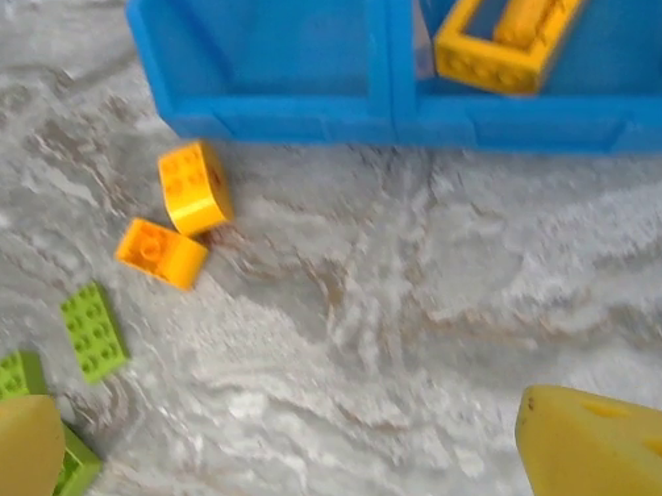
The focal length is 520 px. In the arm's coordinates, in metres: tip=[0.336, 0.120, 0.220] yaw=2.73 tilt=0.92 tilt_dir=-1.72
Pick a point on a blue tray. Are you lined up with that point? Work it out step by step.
Blue tray: pixel (269, 115)
Where the gripper would land if lowered vertically: (416, 441)
Gap right in the image ≈ -0.057 m
Gap up in the image ≈ 0.178 m
Image right, in the arm's axes = (cos(yaw), sin(yaw)) = (cos(2.73), sin(2.73)) = (-0.916, 0.400)
Image up, in the arm's axes = (-sin(yaw), cos(yaw)) = (-0.400, -0.916)
Move = gap right * image right + gap up * image up = -0.057 * (-0.916, 0.400) + 0.178 * (-0.400, -0.916) = (-0.019, -0.186) m
Goal = tip + move = (0.336, 0.120) + (-0.019, -0.186) = (0.317, -0.066) m
Distance to move = sqrt((-0.019)^2 + (-0.186)^2) = 0.187 m
Lined up (within 0.02 m)? 0.187 >= 0.02, so no
